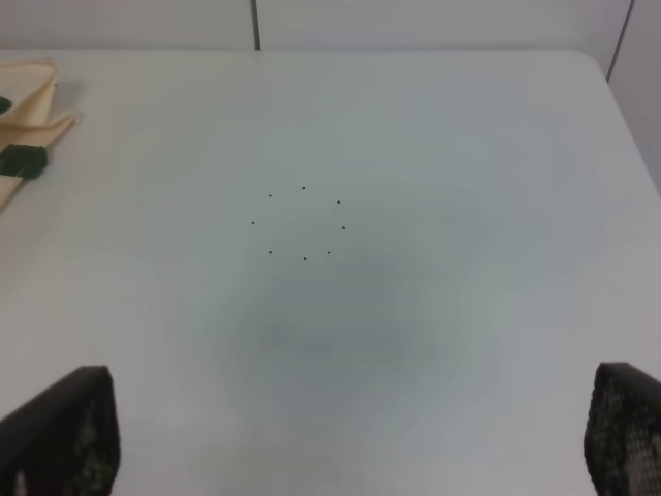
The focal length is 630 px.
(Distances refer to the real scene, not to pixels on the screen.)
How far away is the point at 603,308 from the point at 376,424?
0.189 m

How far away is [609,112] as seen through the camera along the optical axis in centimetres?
61.5

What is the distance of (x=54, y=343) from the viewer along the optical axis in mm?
424

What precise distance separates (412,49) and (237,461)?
1.612ft

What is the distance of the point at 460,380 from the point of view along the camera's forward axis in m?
0.407

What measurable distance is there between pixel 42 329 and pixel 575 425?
13.82 inches

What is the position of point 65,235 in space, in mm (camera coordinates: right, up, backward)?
(-206, 11, -489)

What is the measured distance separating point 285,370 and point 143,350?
97 millimetres

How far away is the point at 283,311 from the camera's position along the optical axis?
1.457 feet

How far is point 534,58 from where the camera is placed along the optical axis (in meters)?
0.673

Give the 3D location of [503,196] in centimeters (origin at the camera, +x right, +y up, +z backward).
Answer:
(14.3, 4.4, -53.0)

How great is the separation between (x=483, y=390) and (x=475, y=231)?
0.144 meters

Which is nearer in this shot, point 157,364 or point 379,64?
point 157,364

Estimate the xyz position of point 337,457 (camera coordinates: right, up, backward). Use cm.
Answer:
(0.3, -12.2, -37.0)

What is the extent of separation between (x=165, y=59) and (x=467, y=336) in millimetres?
434

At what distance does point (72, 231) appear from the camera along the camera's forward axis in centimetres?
49.2

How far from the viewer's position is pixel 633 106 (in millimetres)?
718

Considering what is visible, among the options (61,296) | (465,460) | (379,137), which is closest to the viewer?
(465,460)

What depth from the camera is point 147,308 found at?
445 millimetres

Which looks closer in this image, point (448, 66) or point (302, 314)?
point (302, 314)

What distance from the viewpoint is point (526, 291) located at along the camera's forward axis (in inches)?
18.09

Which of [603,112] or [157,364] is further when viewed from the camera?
[603,112]

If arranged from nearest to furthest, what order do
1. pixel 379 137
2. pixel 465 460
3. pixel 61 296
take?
pixel 465 460 < pixel 61 296 < pixel 379 137
